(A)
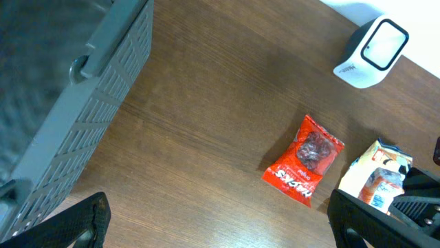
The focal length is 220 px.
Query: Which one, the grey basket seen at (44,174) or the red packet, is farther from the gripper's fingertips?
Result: red packet
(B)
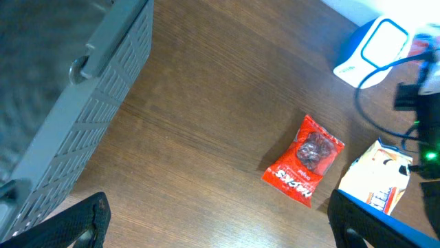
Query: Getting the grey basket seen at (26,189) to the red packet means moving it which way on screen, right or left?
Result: right
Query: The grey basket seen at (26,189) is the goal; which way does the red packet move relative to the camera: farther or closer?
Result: closer
